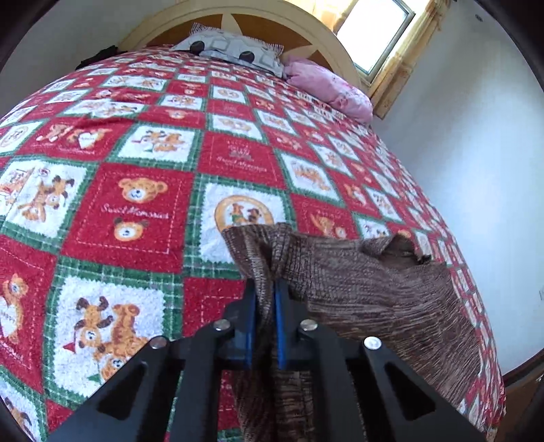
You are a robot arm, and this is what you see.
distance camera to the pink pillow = 915 mm
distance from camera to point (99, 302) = 88 mm
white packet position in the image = Not in frame
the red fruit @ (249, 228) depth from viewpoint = No red fruit in this image
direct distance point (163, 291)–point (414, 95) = 2313 mm
